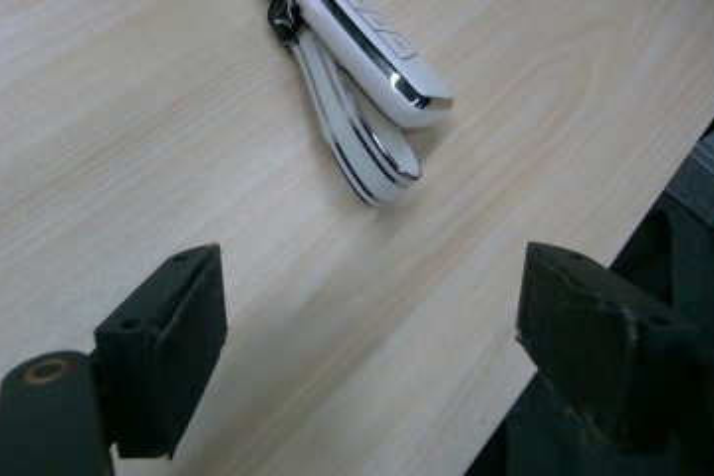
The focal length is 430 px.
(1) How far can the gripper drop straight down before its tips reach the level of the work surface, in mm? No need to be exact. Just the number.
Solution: 27
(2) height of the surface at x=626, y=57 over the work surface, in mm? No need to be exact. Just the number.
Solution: 0
